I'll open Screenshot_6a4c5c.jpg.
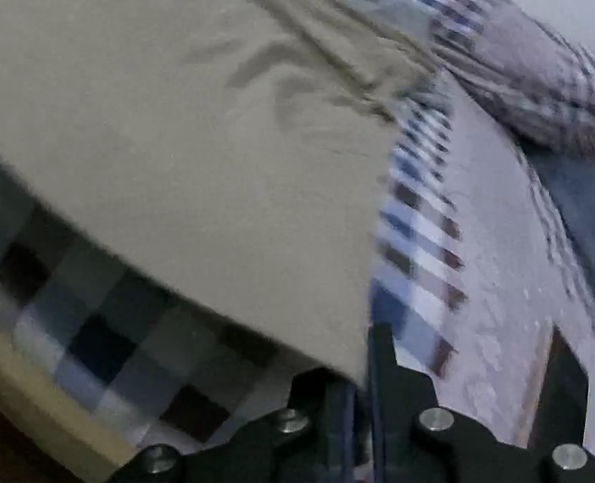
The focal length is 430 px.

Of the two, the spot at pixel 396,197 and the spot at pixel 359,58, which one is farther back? the spot at pixel 359,58
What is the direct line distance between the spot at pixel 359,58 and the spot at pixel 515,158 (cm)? approximately 55.4 centimeters
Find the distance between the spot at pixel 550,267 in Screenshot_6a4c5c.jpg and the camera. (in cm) approximately 51.1 centimeters
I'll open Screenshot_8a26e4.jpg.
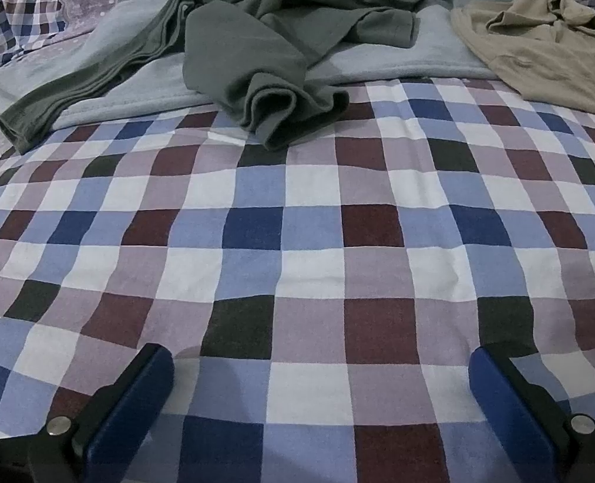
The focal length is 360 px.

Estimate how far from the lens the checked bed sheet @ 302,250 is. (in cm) approximately 14.0 centimeters
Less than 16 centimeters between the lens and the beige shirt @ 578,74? no
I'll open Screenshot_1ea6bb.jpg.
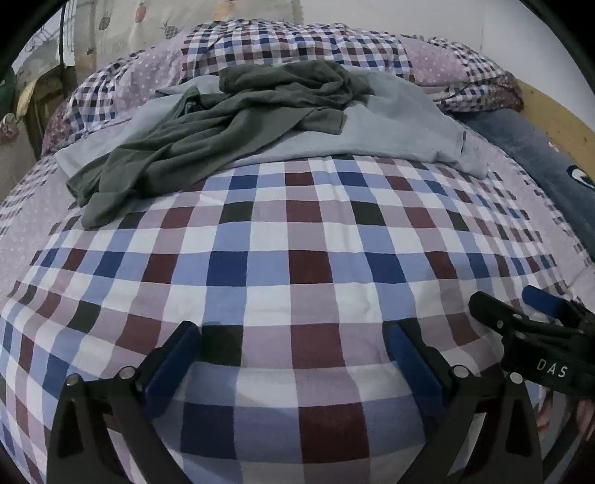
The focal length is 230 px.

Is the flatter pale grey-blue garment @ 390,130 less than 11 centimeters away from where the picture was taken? no
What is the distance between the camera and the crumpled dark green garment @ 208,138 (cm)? approximately 21.8 centimeters
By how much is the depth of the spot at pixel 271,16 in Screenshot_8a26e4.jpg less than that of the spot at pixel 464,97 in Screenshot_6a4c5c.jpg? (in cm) 59.0 centimeters
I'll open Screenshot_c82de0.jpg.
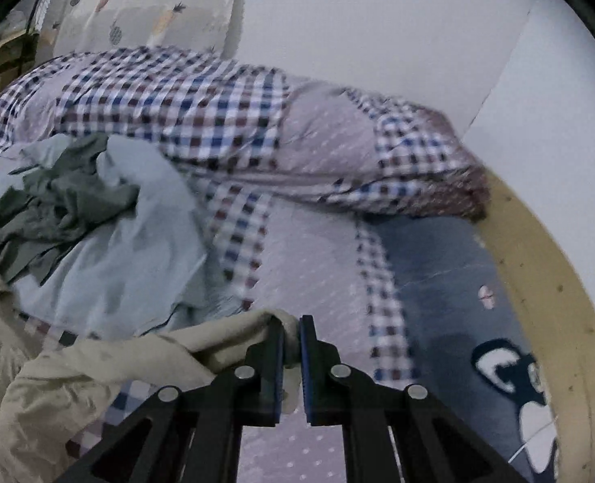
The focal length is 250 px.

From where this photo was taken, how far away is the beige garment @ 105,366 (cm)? approximately 11.7 centimeters
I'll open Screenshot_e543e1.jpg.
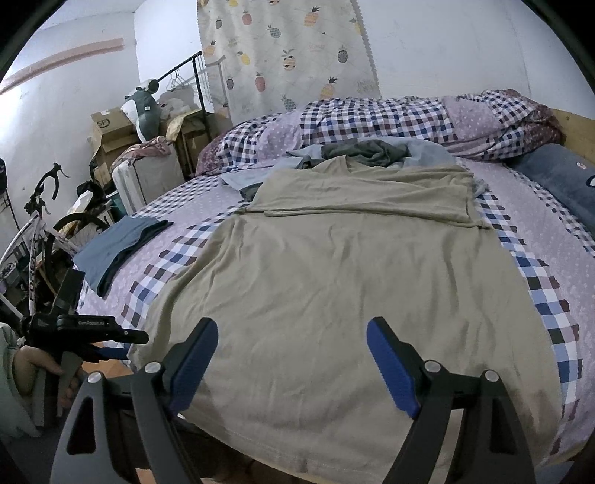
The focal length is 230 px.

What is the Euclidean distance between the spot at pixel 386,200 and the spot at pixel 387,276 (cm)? approximately 20.3 centimeters
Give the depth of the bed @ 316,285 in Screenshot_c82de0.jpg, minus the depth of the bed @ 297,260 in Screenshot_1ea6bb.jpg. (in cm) 33.5 centimeters
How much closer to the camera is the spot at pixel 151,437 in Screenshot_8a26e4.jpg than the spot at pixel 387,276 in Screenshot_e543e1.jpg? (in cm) 16.0 centimeters
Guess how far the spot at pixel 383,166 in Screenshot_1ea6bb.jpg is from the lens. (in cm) approximately 21.5 centimeters
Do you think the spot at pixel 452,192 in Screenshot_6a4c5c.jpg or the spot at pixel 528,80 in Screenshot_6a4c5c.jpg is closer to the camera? the spot at pixel 452,192 in Screenshot_6a4c5c.jpg
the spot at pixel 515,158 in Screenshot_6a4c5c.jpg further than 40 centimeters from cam yes
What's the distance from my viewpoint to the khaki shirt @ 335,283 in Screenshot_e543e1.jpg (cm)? approximately 26.0 centimeters
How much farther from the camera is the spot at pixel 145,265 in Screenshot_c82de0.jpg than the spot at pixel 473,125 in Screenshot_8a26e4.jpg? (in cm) 12.2 centimeters
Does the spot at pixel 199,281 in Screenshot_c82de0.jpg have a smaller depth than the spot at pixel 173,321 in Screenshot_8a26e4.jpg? no
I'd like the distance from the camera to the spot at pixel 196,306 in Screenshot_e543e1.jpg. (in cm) approximately 27.6 centimeters
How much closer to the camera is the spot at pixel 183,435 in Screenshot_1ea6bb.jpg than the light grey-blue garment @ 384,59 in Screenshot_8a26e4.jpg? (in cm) 17.8 centimeters
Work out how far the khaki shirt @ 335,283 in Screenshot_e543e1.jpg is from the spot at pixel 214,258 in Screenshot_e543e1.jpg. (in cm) approximately 19.4 centimeters
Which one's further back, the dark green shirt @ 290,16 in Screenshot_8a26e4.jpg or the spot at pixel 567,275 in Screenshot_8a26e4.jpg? the dark green shirt @ 290,16 in Screenshot_8a26e4.jpg
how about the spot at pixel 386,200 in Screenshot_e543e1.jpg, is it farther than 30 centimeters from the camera yes
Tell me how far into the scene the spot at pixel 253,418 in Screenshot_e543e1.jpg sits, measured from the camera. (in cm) approximately 17.4 centimeters
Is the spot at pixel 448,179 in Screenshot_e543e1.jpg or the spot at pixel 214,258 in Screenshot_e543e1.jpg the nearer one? the spot at pixel 214,258 in Screenshot_e543e1.jpg
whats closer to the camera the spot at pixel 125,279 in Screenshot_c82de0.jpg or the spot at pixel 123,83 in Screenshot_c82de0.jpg the spot at pixel 125,279 in Screenshot_c82de0.jpg
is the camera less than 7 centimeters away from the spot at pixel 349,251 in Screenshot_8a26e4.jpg no
